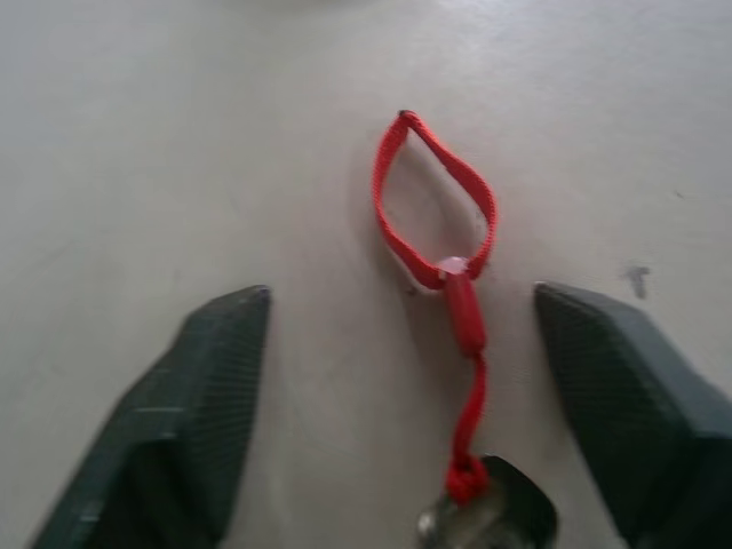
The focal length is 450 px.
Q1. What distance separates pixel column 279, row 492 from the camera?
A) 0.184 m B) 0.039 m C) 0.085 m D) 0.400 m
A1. C

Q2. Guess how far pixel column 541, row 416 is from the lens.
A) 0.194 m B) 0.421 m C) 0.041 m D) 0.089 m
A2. D

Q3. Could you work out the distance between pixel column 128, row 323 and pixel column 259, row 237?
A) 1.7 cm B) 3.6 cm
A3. B

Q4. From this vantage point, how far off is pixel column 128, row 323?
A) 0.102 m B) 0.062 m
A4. A

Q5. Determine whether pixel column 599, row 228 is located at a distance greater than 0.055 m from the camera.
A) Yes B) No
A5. A

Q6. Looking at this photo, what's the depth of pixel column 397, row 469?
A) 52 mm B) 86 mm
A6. B

